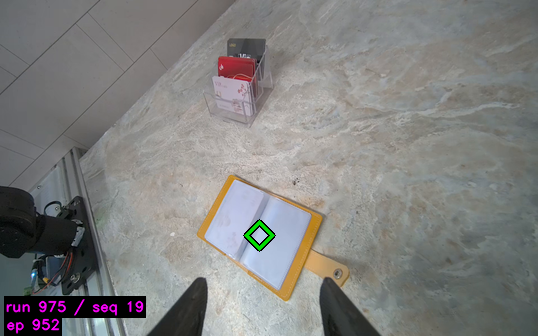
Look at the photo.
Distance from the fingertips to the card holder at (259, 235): 16.3 centimeters.
